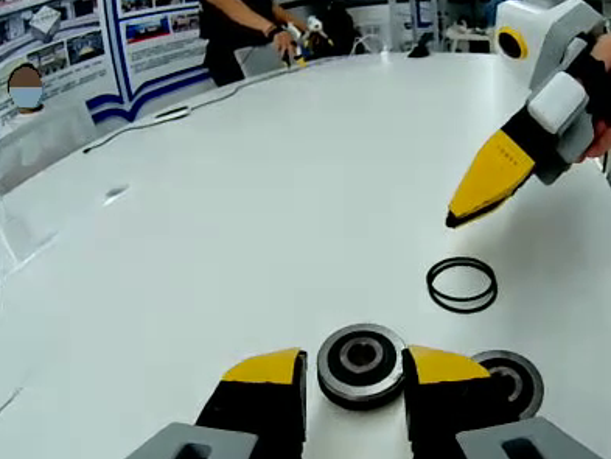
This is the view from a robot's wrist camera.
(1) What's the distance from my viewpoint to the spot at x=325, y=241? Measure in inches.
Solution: Depth: 9.9 in.
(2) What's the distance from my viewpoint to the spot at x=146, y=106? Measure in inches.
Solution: Depth: 77.9 in.
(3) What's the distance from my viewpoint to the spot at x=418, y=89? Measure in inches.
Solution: Depth: 25.7 in.
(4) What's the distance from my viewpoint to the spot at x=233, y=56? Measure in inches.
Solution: Depth: 51.5 in.
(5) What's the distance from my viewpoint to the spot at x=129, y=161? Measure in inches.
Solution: Depth: 21.9 in.
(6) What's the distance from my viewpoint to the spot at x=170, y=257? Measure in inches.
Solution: Depth: 10.6 in.
